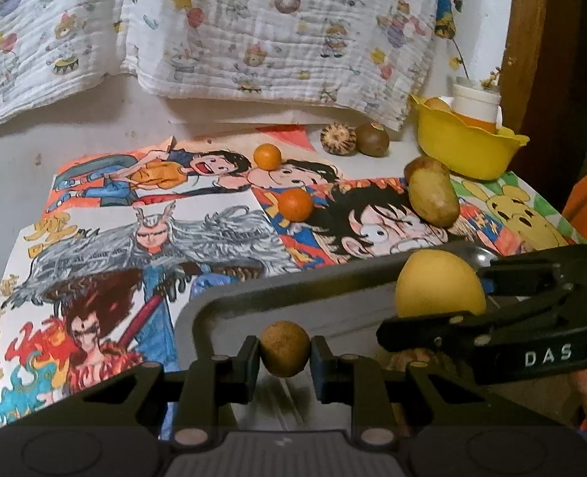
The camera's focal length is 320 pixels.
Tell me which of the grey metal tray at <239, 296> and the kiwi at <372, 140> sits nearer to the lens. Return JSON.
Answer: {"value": "grey metal tray"}
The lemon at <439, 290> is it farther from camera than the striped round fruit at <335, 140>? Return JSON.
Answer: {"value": false}
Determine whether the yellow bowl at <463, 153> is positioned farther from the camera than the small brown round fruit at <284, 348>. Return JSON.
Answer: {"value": true}
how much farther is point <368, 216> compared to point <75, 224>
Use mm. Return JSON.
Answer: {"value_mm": 78}
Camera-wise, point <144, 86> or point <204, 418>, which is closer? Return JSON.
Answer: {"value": "point <204, 418>"}
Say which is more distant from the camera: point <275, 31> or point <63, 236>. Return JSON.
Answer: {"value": "point <275, 31>"}
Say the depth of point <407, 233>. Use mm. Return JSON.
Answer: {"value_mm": 307}
